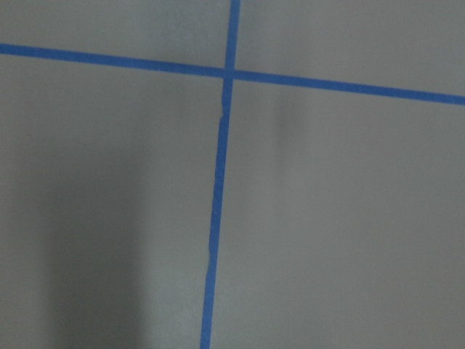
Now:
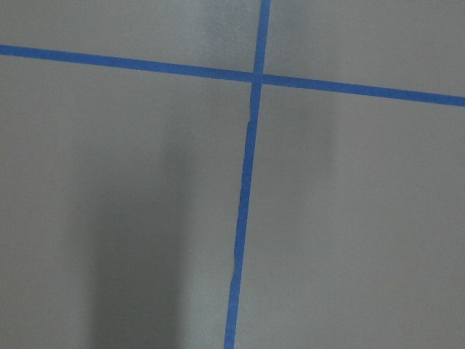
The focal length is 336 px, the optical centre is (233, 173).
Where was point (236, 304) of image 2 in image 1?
[212, 295]
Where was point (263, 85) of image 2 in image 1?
[235, 80]
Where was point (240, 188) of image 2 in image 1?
[214, 183]
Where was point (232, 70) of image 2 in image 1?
[204, 66]
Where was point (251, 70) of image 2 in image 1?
[222, 66]
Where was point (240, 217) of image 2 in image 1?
[214, 212]
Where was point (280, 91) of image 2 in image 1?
[251, 86]
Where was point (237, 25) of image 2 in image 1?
[208, 19]
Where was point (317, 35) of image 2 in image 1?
[287, 31]
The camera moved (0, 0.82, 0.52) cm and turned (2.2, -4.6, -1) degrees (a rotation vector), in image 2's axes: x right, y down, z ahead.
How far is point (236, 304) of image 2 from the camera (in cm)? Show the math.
In image 1: (212, 295)
Lens distortion: small
With the camera's turn undone = (212, 295) rotated by (-2.2, 4.6, 1) degrees = (237, 309)
Disparity in y = 309 − 304 = 5 px, too small to triangulate
Depth by eye ≈ 33.3 cm
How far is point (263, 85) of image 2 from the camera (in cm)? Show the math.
In image 1: (235, 80)
Lens distortion: small
With the camera's turn undone = (235, 80) rotated by (-2.2, 4.6, 1) degrees = (263, 94)
Disparity in y = 94 − 85 = 9 px, too small to triangulate
Depth by eye ≈ 34.0 cm
